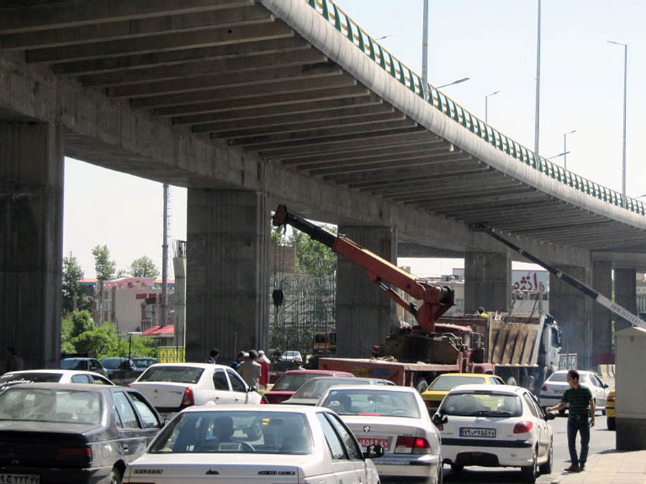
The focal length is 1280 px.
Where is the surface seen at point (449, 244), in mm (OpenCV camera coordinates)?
(6898, 156, 69614)

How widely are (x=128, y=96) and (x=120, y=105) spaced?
0.69m

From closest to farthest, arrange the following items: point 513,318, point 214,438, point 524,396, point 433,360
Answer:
1. point 214,438
2. point 524,396
3. point 433,360
4. point 513,318

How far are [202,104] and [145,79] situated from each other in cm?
425

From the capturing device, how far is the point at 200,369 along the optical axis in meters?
23.2

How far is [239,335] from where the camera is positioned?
4253 cm

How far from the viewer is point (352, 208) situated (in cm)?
5233

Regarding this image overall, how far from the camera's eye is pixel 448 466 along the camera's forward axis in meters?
21.1

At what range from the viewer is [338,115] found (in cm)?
3693

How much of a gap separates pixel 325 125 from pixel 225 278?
723 cm

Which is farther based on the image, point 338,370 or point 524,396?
point 338,370

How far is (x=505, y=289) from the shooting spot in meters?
72.3

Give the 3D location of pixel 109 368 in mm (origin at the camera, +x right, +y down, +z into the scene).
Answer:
(-9139, 5438, 54887)

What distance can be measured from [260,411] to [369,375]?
22.6 m

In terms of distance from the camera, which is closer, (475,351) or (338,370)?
(338,370)

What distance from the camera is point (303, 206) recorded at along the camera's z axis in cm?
4895

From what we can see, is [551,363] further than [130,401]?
Yes

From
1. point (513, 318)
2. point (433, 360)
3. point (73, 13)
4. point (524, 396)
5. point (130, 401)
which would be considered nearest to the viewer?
point (130, 401)

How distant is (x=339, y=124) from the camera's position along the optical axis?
38340 millimetres

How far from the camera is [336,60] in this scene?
30.3 metres

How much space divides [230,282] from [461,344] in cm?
909

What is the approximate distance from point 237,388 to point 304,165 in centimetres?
2215

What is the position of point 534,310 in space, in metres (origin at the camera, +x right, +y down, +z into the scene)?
(8.22, 2.65, 49.66)
